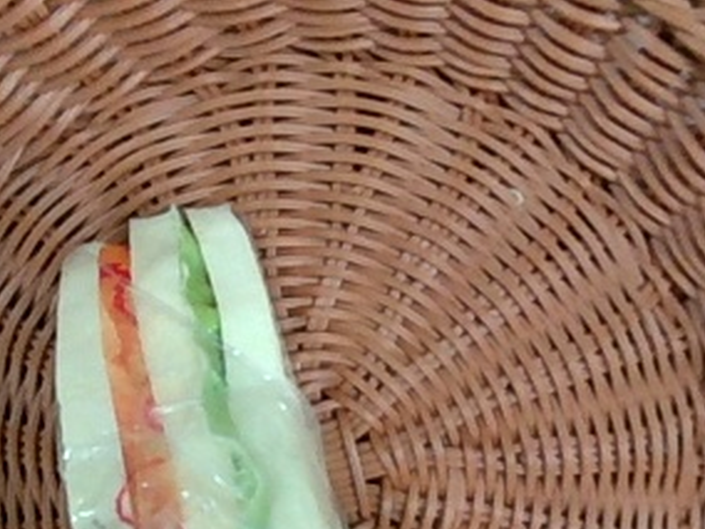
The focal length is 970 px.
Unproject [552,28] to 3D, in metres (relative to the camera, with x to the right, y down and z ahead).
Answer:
(0.046, -0.054, 0.232)

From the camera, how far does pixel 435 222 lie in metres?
0.257

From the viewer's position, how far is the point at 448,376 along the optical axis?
255mm

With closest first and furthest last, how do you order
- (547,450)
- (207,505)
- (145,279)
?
(207,505) → (145,279) → (547,450)

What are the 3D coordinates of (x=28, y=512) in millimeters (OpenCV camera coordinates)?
(-90, 68, 259)

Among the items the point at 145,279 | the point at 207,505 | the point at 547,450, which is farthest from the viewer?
the point at 547,450

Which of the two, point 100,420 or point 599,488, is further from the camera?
point 599,488

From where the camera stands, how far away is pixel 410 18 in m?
0.246

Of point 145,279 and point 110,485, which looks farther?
point 145,279

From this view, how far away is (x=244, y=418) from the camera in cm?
19.8

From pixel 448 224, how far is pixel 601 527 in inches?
3.60

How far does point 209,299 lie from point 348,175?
59 millimetres

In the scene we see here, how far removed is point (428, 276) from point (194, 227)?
63 mm

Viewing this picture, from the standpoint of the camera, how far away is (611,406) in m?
0.253

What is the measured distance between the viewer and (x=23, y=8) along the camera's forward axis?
9.00 inches

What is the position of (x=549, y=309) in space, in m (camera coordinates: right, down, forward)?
(0.052, 0.012, 0.254)

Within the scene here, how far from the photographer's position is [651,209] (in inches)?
9.88

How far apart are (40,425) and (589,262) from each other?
0.155 m

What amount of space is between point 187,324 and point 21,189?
7.8 cm

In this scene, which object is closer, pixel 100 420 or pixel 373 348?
pixel 100 420

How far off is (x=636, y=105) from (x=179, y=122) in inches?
4.54

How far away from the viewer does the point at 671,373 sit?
255 millimetres

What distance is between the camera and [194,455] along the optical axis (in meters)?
0.189
